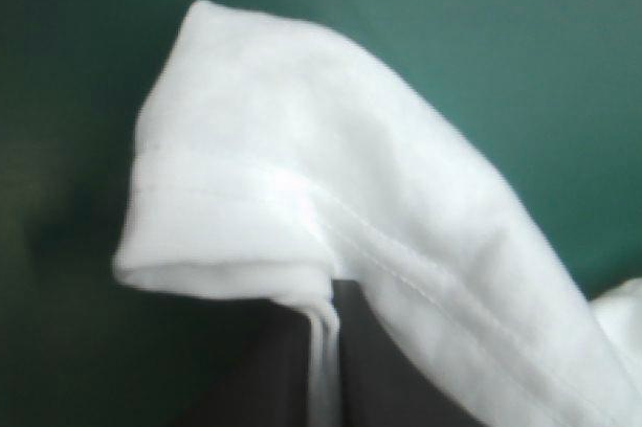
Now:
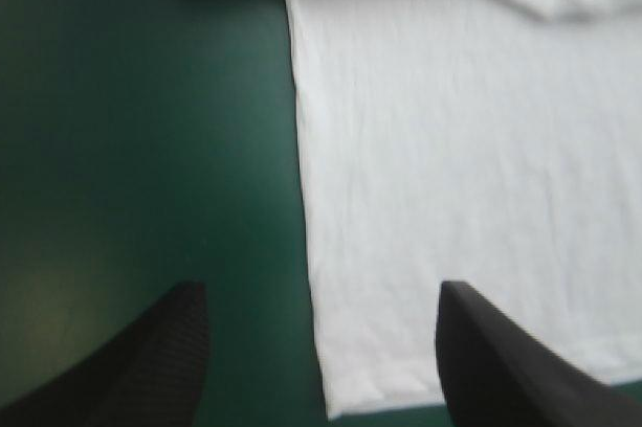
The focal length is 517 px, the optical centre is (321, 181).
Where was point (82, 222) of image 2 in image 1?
out of view
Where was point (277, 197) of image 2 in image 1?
out of view
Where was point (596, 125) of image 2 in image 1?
out of view
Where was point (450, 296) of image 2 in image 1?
on the gripper
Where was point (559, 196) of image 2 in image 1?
out of view
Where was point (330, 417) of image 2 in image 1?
out of view
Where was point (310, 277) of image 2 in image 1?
out of view
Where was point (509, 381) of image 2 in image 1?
on the gripper
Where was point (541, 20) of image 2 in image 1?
out of view
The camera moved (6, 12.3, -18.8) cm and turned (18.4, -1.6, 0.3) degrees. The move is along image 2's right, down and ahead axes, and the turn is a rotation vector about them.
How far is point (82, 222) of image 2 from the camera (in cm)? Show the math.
Match in image 1: out of view, so can't triangulate
Depth ≈ 29.6 cm
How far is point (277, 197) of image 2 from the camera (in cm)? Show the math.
Match in image 1: out of view, so can't triangulate
Depth ≈ 30.6 cm
